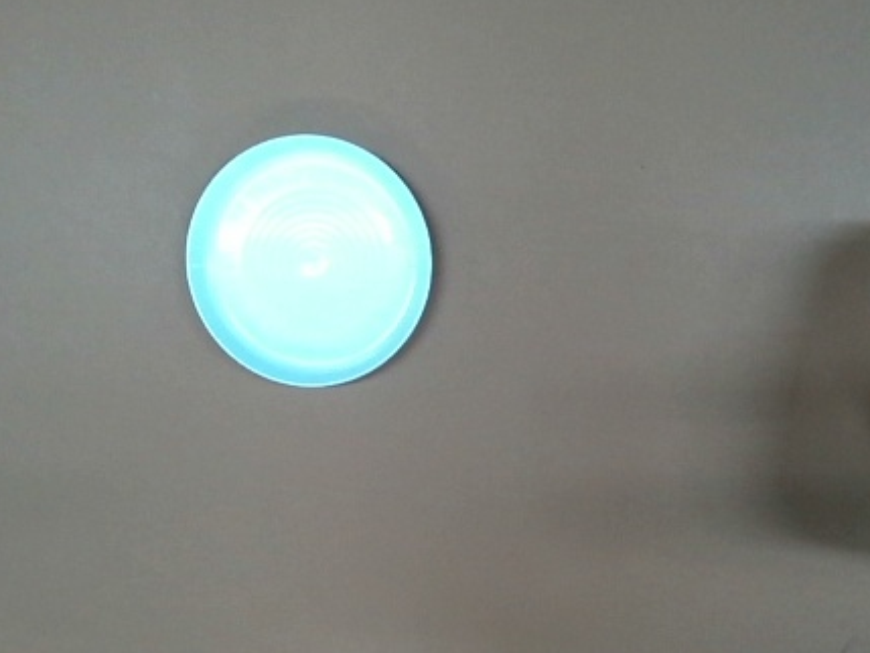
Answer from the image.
**Set the gripper width for the blue plate seen at [307, 232]: how wide is it? Roughly is fine. Reply in plain English.**
Around 0.18 meters across.

**Guess how far the blue plate seen at [307, 232] is from the lens. Roughly is fine. Reply in plain English.**
Maybe 0.59 meters.

